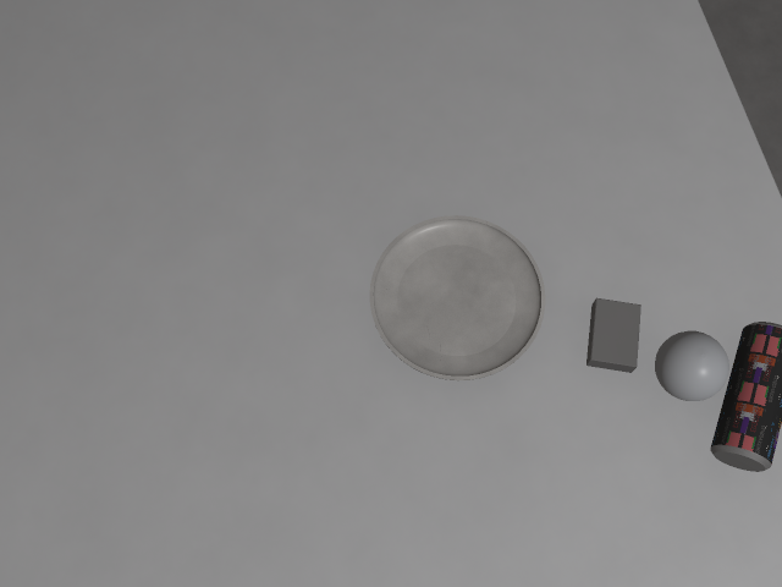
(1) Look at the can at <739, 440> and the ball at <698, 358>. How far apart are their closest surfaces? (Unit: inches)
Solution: 0.2 inches.
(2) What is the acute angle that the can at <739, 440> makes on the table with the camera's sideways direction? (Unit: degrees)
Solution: 68°.
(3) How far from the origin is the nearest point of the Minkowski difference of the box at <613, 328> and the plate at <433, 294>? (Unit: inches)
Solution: 1.9 inches.
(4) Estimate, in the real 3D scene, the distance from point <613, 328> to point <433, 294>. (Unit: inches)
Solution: 7.2 inches.
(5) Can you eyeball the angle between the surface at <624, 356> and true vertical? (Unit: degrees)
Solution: 90°.
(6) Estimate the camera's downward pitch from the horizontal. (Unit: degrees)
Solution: 69°.
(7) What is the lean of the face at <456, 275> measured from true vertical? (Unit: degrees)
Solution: 90°.
